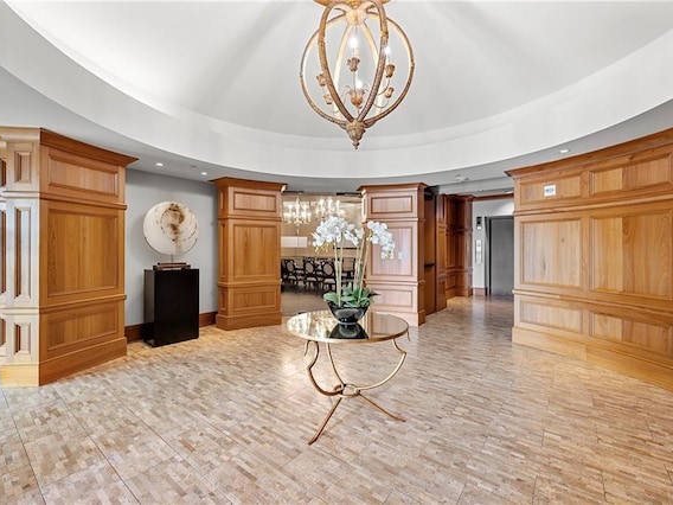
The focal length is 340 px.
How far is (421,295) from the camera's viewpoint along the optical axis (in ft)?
21.3

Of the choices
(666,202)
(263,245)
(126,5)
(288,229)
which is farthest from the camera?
(288,229)

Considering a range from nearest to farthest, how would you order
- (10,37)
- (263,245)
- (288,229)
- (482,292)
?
1. (10,37)
2. (263,245)
3. (482,292)
4. (288,229)

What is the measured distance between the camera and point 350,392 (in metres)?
3.14

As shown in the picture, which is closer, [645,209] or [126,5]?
[126,5]

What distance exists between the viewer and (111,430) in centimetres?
262

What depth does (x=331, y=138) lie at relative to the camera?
5718 millimetres

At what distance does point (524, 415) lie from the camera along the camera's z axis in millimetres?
2913

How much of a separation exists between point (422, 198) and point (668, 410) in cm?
440

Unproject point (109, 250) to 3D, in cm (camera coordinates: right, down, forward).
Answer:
(-294, -2, 432)

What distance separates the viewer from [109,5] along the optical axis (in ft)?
9.59

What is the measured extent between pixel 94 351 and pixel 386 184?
5.21 metres

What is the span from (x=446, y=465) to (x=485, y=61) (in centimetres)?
410

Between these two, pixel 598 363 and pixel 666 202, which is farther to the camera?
pixel 598 363

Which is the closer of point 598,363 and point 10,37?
point 10,37

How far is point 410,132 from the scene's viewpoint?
5.52 m

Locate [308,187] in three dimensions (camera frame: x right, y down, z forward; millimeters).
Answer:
(-576, -1323, 6894)

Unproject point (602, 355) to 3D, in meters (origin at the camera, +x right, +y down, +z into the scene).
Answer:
(3.30, 1.27, 4.24)

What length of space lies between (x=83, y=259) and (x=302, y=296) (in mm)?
6581

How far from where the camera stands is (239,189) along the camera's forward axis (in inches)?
235

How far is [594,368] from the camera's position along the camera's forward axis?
4.16 m

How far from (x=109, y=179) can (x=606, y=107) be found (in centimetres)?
566

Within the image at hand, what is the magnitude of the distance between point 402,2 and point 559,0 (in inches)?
52.4
